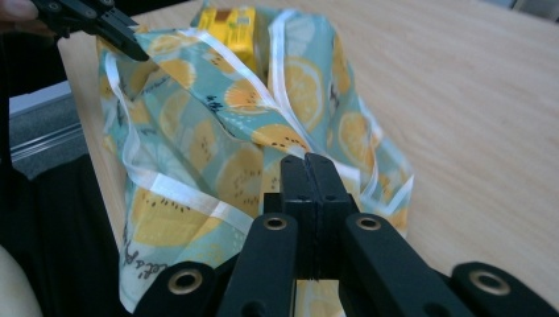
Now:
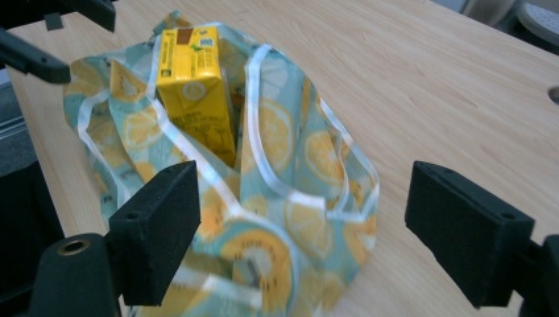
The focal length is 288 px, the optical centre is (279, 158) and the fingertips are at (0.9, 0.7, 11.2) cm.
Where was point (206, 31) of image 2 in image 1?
[244, 10]
